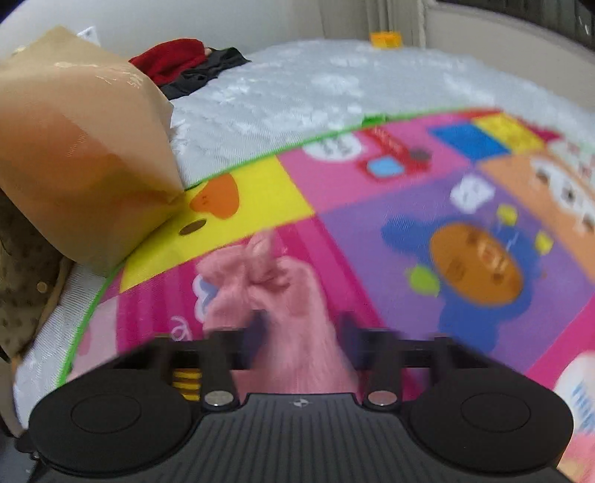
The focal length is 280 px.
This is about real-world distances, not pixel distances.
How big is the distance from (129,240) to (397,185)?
271 mm

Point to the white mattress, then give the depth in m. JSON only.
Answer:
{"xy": [315, 85], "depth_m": 0.528}

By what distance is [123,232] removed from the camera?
22.9cm

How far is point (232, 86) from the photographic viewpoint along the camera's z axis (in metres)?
0.64

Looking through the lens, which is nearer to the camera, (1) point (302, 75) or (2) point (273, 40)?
(1) point (302, 75)

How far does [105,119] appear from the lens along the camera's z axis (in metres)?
0.17

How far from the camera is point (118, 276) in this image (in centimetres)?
23.6

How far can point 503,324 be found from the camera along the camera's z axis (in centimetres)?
14.5

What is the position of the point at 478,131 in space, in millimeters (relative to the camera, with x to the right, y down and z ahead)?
(255, -173, 310)

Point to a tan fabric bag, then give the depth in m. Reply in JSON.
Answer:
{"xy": [86, 149], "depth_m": 0.153}

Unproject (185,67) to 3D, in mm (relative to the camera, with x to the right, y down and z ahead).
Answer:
(-418, -674, 779)

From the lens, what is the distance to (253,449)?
0.142 ft

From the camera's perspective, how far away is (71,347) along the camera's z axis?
0.612ft

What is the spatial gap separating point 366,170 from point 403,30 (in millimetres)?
1912

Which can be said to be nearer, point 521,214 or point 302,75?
point 521,214

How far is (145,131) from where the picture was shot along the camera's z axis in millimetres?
227

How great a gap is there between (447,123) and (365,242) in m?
0.27

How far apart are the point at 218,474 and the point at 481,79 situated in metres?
0.83

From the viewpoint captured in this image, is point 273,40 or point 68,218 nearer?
point 68,218

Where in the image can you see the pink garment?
[282,293]
